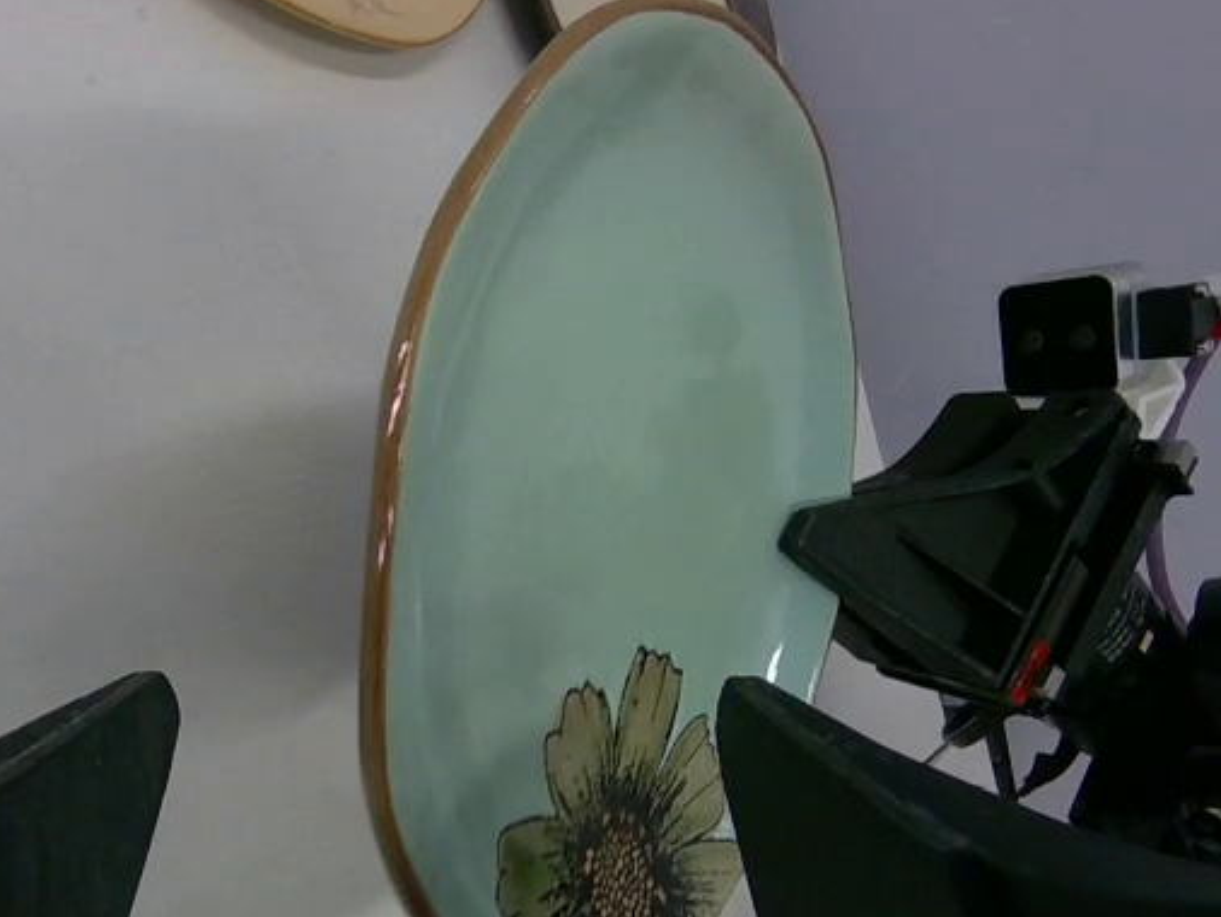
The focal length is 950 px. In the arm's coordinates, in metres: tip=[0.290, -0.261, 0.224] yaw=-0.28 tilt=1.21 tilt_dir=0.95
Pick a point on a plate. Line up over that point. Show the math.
Plate: pixel (621, 384)
Going straight down, the gripper lands at: (42, 734)
Error right in the image ≈ 0.048 m
Error up in the image ≈ 0.067 m
Image right, in the arm's axes = (cos(yaw), sin(yaw)) = (cos(-0.28), sin(-0.28)) = (0.961, -0.276)
Image up, in the arm's axes = (-sin(yaw), cos(yaw)) = (0.276, 0.961)
Move = error right × image right + error up × image up = 0.048 × (0.961, -0.276) + 0.067 × (0.276, 0.961) = (0.065, 0.051) m
Goal = tip + move = (0.290, -0.261) + (0.065, 0.051) = (0.355, -0.210) m
Distance to move = √(0.065² + 0.051²) = 0.083 m
Already lined up (within 0.02 m)? 0.083 ≥ 0.02, so no
